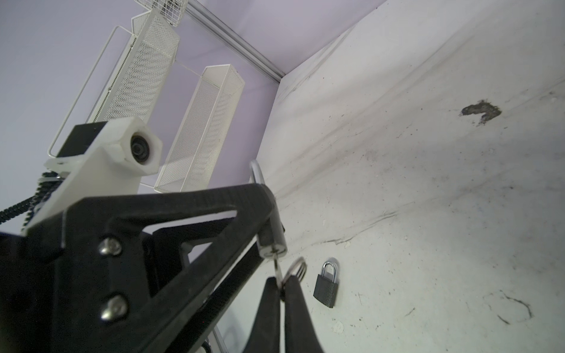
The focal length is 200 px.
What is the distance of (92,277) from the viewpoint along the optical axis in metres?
0.069

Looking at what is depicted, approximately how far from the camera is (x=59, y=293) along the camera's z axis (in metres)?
0.064

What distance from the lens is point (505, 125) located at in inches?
7.49

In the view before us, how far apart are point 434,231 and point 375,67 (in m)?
0.273

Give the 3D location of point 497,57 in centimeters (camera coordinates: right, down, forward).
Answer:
(22.8, -11.8, 21.2)

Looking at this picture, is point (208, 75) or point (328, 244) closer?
point (328, 244)

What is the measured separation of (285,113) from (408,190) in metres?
0.413

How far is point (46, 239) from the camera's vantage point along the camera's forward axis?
0.074 metres

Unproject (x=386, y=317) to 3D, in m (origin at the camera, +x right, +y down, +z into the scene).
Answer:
(0.110, 0.140, 0.218)

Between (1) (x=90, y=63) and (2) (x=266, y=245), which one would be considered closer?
(2) (x=266, y=245)

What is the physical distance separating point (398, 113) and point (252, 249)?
0.909ft

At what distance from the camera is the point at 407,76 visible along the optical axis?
294 millimetres

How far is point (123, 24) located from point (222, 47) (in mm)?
250

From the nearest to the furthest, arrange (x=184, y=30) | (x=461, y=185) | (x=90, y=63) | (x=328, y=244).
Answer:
(x=461, y=185) < (x=328, y=244) < (x=90, y=63) < (x=184, y=30)

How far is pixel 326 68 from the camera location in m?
0.480

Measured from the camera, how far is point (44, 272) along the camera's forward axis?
0.223 feet

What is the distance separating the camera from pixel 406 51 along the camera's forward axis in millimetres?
310

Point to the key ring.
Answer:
(298, 264)
